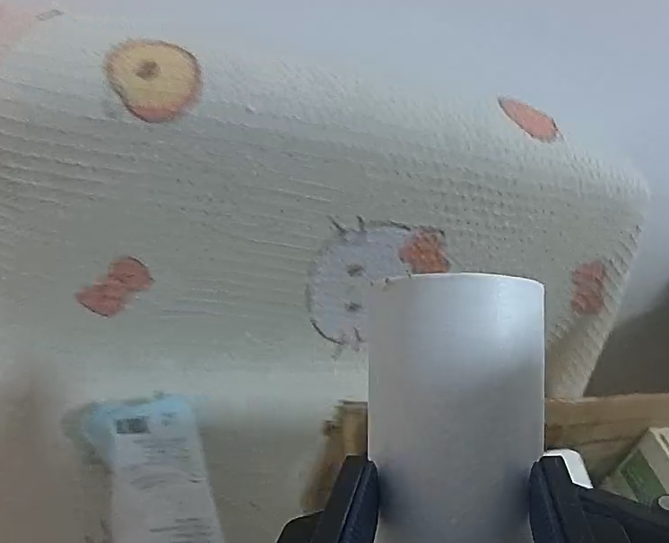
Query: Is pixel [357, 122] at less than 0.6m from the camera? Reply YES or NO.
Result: YES.
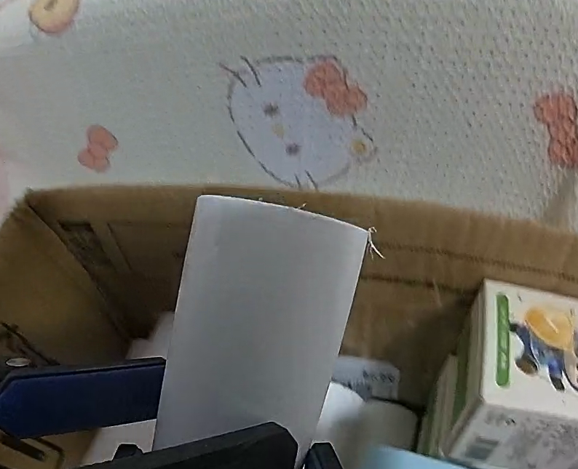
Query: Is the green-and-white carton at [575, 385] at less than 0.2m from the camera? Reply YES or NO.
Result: YES.
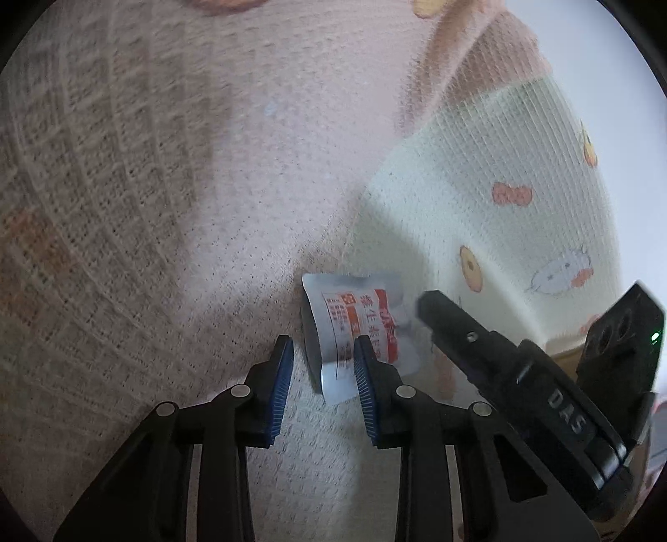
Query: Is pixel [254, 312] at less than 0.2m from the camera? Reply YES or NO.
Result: YES.
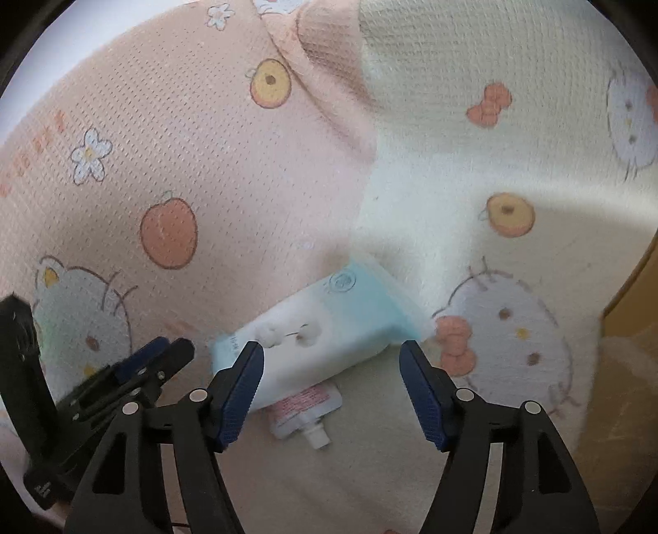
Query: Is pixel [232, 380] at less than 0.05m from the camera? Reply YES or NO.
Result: NO.
